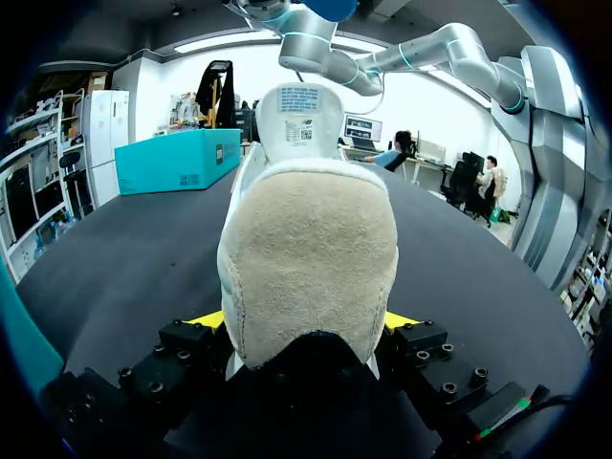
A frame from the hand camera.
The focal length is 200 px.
Give me the depth of pixel (210, 270).
A) 55.3 centimeters B) 10.6 centimeters C) 31.9 centimeters D) 18.4 centimeters
D
pixel (213, 264) further than 10 centimeters from cam
A) No B) Yes
B
Say which is more distant from the camera: pixel (233, 332) or pixel (419, 98).
A) pixel (419, 98) B) pixel (233, 332)
A
Say the depth of pixel (154, 233).
A) 42.8 centimeters B) 23.3 centimeters
B
